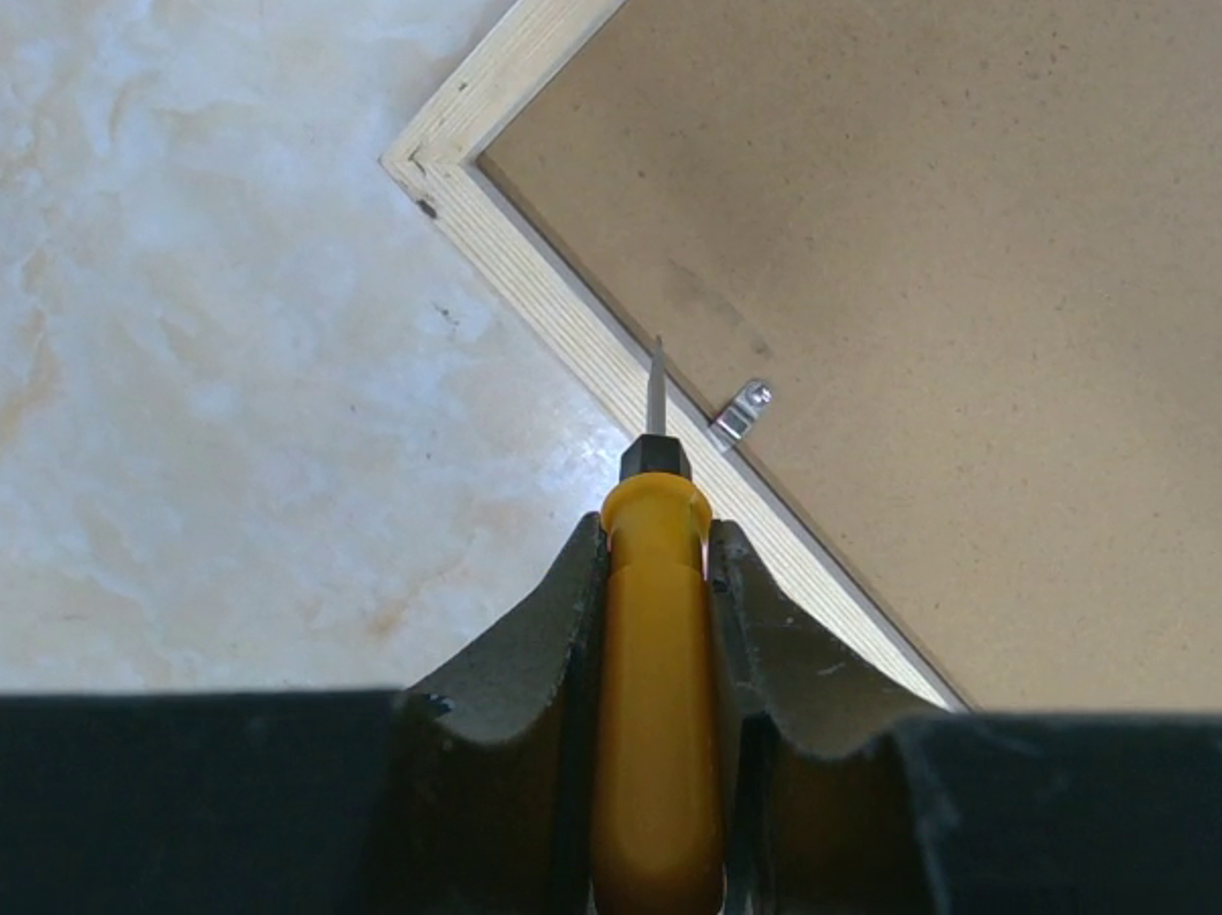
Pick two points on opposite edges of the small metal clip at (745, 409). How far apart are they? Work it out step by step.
True size: about 2.1 cm
Opposite edges: (714, 445), (768, 384)
Size in pixels = sqrt((768 - 714)^2 + (445 - 384)^2) = 81 px
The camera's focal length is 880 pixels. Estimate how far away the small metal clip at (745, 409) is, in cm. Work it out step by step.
Distance = focal length * true size / size in pixels = 880 * 2.1 / 81 = 22.8 cm
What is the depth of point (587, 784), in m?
0.09
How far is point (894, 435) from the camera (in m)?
0.22
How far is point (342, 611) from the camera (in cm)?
27.8
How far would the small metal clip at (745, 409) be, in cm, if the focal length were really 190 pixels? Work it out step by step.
Distance = focal length * true size / size in pixels = 190 * 2.1 / 81 = 4.9 cm
